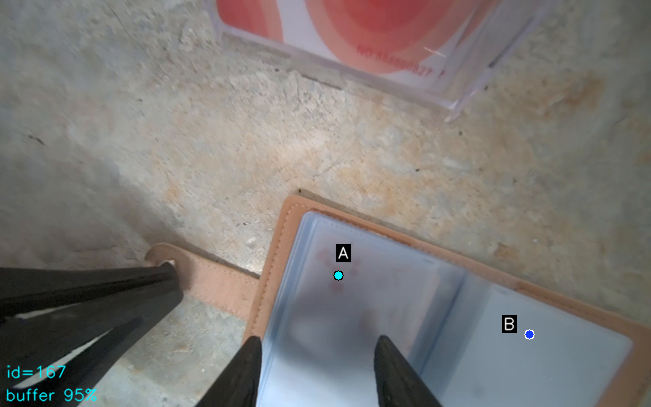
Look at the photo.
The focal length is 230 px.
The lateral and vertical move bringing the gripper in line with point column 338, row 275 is ten millimetres right and eighteen millimetres up.
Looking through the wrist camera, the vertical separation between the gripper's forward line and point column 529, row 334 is two millimetres up.
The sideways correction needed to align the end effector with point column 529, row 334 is ninety-one millimetres right.
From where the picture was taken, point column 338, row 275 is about one hundred five millimetres away.
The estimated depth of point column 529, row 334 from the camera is ninety-eight millimetres.
